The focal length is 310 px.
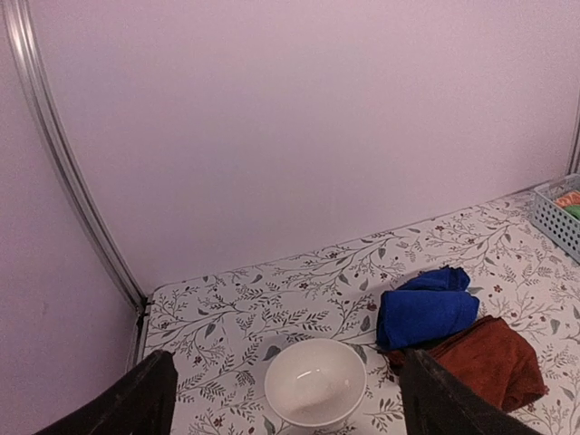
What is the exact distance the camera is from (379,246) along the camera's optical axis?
58.7 centimetres

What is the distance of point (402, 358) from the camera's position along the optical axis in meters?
0.35

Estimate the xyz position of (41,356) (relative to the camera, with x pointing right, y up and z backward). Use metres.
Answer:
(-0.303, -0.177, -0.269)

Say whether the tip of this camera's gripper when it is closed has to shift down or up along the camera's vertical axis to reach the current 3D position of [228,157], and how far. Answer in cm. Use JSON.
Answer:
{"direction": "up", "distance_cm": 14.1}

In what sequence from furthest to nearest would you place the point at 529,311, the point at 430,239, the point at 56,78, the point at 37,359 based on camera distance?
the point at 430,239 > the point at 529,311 > the point at 56,78 > the point at 37,359

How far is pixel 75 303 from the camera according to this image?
1.250ft

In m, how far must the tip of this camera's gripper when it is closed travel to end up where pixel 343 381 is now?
0.31

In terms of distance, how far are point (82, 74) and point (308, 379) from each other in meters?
0.53

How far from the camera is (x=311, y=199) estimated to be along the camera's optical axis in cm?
55.0

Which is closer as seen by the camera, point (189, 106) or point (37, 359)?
point (37, 359)

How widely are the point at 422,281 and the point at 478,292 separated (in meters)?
0.13

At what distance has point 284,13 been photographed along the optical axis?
14.93 inches

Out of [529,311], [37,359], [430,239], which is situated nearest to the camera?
[37,359]

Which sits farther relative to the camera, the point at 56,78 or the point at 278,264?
the point at 278,264

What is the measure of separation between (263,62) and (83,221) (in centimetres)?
39.2

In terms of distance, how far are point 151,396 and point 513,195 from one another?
0.84m

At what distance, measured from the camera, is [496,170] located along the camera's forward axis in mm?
599

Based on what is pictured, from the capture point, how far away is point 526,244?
499 millimetres

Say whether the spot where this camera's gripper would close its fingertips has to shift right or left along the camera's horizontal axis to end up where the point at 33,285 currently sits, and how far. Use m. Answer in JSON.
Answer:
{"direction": "left", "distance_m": 0.326}

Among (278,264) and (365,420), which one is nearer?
(365,420)

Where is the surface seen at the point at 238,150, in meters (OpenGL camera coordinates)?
(-0.076, 0.099, -0.478)

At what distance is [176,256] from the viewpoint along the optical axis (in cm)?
55.8

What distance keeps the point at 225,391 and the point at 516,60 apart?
0.81 meters

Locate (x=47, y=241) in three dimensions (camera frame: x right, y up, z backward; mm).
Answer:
(-341, -40, -348)

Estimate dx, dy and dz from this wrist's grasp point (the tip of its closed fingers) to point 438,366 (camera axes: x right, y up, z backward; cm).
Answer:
(4.5, 0.6, 1.6)

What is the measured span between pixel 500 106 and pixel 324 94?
15.59 inches

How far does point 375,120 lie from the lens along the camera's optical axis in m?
0.49
